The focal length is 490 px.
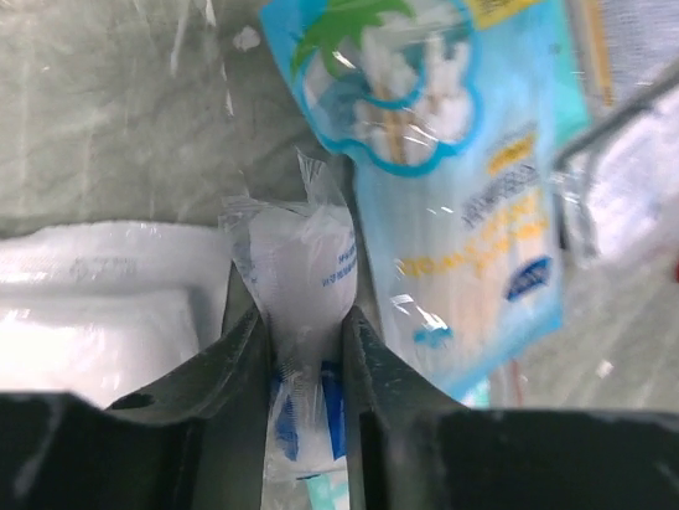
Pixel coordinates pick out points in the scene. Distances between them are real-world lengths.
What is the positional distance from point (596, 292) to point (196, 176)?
0.196 m

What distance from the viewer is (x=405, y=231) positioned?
149 millimetres

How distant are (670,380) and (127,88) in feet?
1.083

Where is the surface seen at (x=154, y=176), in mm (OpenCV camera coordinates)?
(-53, -23, 139)

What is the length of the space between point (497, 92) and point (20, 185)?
141mm

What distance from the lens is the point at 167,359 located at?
144 mm

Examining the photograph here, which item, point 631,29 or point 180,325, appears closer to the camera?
point 180,325

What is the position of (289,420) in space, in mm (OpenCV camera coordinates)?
(-15, 48, 141)

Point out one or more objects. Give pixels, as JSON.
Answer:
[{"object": "clear-wrapped white packet", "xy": [295, 264]}]

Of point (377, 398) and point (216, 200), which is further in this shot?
point (216, 200)

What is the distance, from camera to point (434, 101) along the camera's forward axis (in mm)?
141

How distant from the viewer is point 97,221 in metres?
0.137

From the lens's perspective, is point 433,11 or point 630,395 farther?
point 630,395

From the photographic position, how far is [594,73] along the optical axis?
0.598ft

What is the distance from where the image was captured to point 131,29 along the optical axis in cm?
12.4

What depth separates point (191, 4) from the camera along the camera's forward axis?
12.7cm

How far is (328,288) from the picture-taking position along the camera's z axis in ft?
0.444
